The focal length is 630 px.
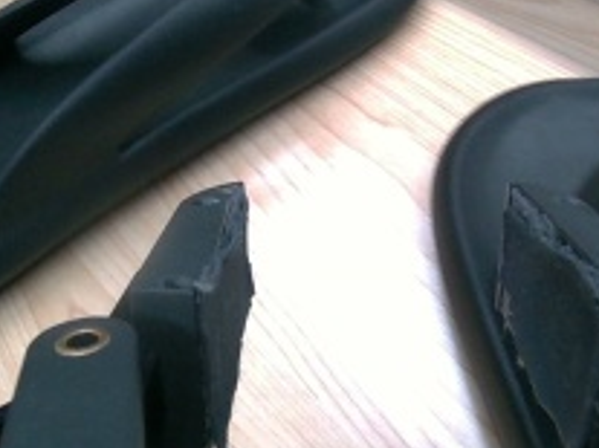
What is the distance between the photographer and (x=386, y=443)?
0.171 meters

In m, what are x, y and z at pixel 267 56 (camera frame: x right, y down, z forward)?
(-0.012, -0.063, 0.232)

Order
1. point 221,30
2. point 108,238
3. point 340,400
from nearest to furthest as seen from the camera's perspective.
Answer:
1. point 340,400
2. point 221,30
3. point 108,238

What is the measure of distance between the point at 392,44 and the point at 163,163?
0.106 m

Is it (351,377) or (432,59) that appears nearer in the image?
(351,377)

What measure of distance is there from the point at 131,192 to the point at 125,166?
0.012 metres

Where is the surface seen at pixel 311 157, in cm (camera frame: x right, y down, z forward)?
(0.5, -2.5, 23.2)

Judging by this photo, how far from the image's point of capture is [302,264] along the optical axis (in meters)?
0.208

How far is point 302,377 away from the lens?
7.34 inches

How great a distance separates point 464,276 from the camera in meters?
0.183

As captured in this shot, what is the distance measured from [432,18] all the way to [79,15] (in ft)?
0.493

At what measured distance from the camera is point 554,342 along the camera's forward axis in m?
0.081

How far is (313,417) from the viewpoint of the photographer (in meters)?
0.179

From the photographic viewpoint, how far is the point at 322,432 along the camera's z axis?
0.177m

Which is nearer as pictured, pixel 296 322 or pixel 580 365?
pixel 580 365

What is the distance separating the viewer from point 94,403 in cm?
6.3

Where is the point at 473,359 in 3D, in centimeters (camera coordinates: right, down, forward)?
(5.0, 3.9, 17.9)

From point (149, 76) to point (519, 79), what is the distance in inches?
5.33

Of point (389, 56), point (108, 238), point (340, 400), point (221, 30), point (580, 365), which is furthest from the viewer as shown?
point (389, 56)

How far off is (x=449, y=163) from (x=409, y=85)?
56 millimetres

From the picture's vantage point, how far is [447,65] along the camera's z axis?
24.4cm

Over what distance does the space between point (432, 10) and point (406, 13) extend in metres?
0.011

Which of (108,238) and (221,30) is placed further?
(108,238)
